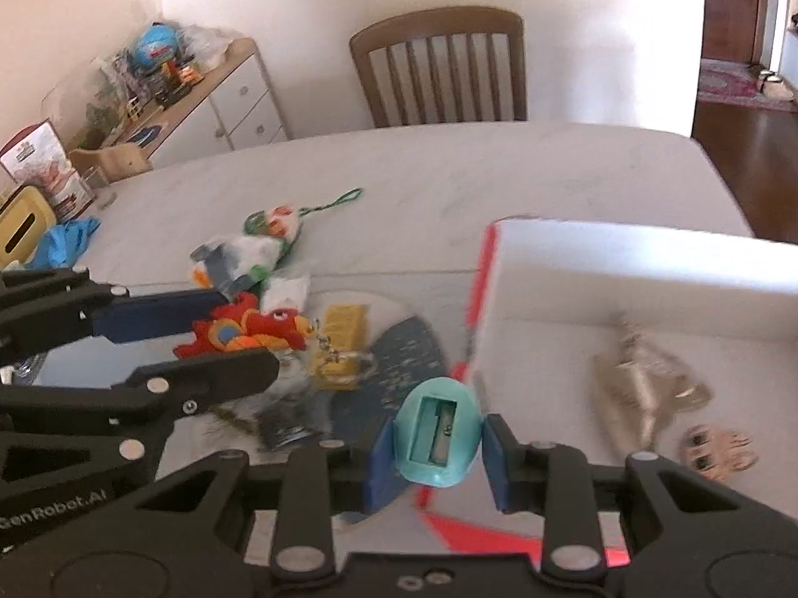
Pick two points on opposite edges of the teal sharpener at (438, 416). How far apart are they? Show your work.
Real span ~ 3.3 cm
Edges: (438, 377), (438, 487)
Apparent span = 487 - 377 = 110 px
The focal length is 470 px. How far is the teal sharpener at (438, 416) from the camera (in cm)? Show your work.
Distance = focal length * real span / apparent span = 470 * 3.3 / 110 = 14.1 cm
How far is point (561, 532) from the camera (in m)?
0.064
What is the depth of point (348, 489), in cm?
9.3
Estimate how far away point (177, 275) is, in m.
0.537
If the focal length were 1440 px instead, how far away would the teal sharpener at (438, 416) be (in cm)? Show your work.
Distance = focal length * real span / apparent span = 1440 * 3.3 / 110 = 43.2 cm
